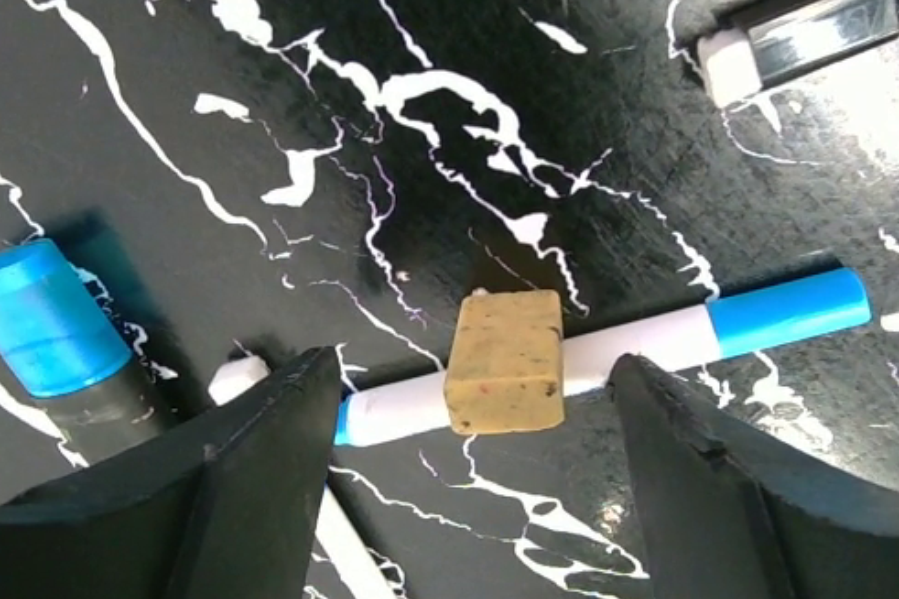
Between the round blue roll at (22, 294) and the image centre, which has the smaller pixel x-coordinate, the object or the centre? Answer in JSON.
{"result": "the object"}
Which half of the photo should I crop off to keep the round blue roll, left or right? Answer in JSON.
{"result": "right"}
